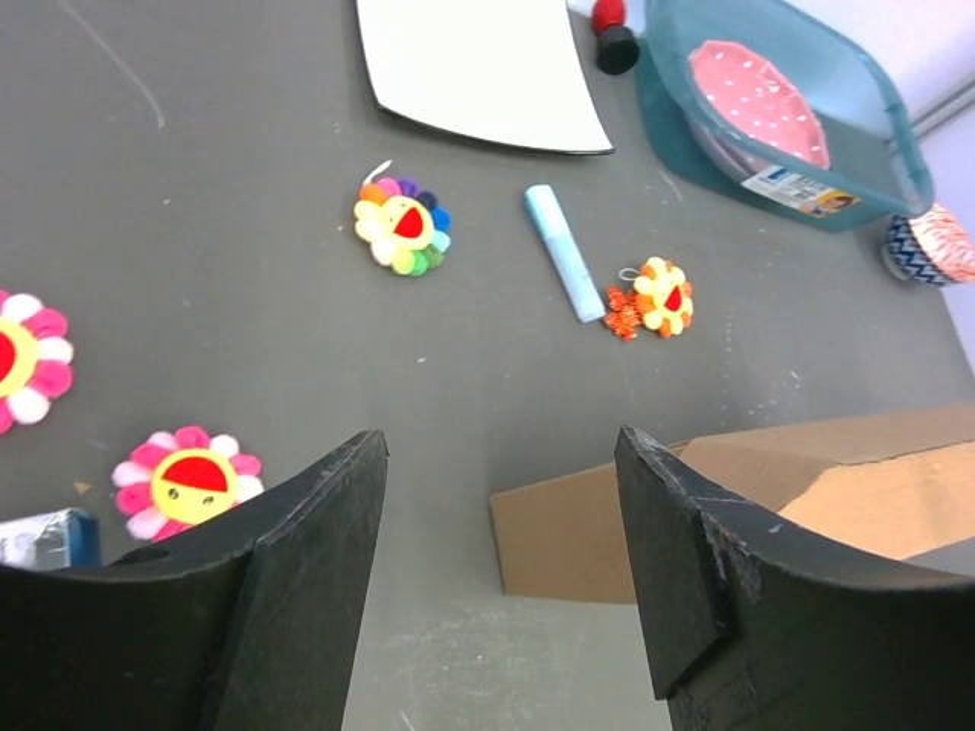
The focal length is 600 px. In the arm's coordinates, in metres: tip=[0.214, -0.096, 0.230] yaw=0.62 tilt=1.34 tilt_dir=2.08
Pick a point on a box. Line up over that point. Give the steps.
Box: pixel (881, 483)
Where the gripper would land: (329, 554)
Error right in the image ~ 0.200 m
Error up in the image ~ 0.019 m
Image right, in the arm's axes = (cos(yaw), sin(yaw)) = (cos(0.62), sin(0.62)) = (0.814, 0.581)
Image up, in the arm's axes = (-sin(yaw), cos(yaw)) = (-0.581, 0.814)
Move = error right * image right + error up * image up = 0.200 * (0.814, 0.581) + 0.019 * (-0.581, 0.814) = (0.152, 0.132) m
Target = tip + move = (0.214, -0.096) + (0.152, 0.132) = (0.366, 0.036) m
Length of the move = sqrt(0.152**2 + 0.132**2) = 0.201 m
Already lined up (within 0.02 m)? 0.201 >= 0.02, so no
